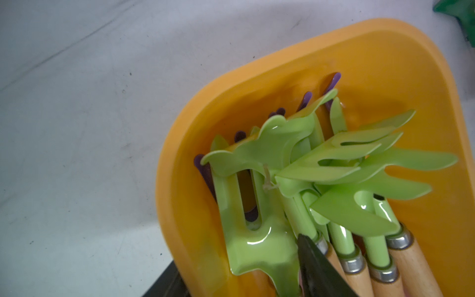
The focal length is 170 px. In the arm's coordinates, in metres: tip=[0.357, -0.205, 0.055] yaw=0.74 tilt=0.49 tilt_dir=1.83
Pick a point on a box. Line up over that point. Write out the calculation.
Box: at (372, 64)
Going straight down, the gripper lands at: (241, 237)
Error right in the picture ≈ 0.072 m
Error up in the picture ≈ 0.094 m
Picture right, in the arm's axes = (cos(yaw), sin(yaw)) = (cos(0.74), sin(0.74)) = (0.738, 0.674)
Picture up, in the arm's axes = (-sin(yaw), cos(yaw)) = (-0.674, 0.738)
Move = error right · picture right + error up · picture up = 0.072 · (0.738, 0.674) + 0.094 · (-0.674, 0.738) = (-0.010, 0.118) m
New position = tip + move = (0.357, -0.205) + (-0.010, 0.118) = (0.347, -0.087) m
Distance to move = √((-0.010)² + 0.118²) = 0.118 m
Lined up before moving (within 0.02 m)? 0.118 ≥ 0.02, so no
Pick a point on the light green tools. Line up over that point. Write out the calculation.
Light green tools: at (282, 154)
Going straight down, the gripper lands at: (241, 237)
Error right in the picture ≈ 0.023 m
Error up in the picture ≈ 0.046 m
Picture right, in the arm's axes = (cos(yaw), sin(yaw)) = (cos(0.74), sin(0.74)) = (0.738, 0.674)
Picture up, in the arm's axes = (-sin(yaw), cos(yaw)) = (-0.674, 0.738)
Move = error right · picture right + error up · picture up = 0.023 · (0.738, 0.674) + 0.046 · (-0.674, 0.738) = (-0.014, 0.049) m
New position = tip + move = (0.357, -0.205) + (-0.014, 0.049) = (0.343, -0.156) m
Distance to move = √((-0.014)² + 0.049²) = 0.051 m
Lined up before moving (within 0.02 m)? 0.051 ≥ 0.02, so no
